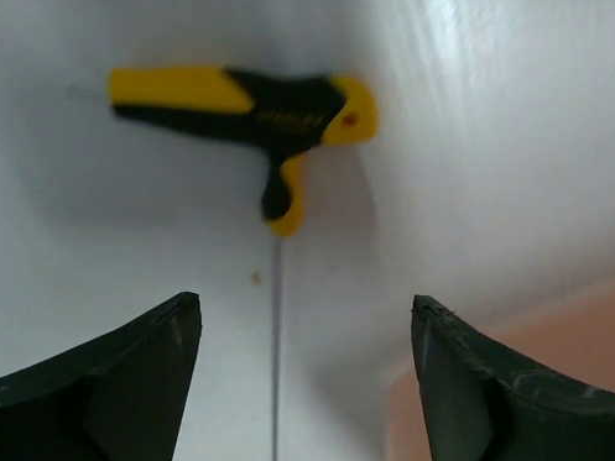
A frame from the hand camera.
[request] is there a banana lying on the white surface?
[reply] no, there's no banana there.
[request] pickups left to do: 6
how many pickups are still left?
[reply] 6 pickups
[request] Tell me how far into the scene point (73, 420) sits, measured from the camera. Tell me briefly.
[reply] 7.5cm, roughly.
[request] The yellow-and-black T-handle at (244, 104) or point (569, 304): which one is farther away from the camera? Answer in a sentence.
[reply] The more distant is point (569, 304).
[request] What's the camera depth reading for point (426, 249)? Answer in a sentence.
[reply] Its depth is about 18.4cm.
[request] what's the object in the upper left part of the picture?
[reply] a yellow-and-black t-handle tool
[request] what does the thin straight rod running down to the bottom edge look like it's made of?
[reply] it looks like it's made of metal.
